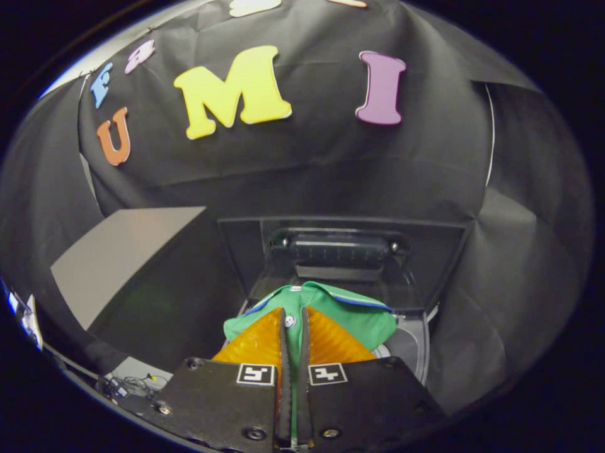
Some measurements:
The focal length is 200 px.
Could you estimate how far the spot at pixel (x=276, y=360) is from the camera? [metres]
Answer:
about 0.076 m
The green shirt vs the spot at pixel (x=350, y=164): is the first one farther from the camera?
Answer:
no
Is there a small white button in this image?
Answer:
yes
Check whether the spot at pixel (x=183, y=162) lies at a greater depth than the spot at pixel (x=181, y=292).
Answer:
yes
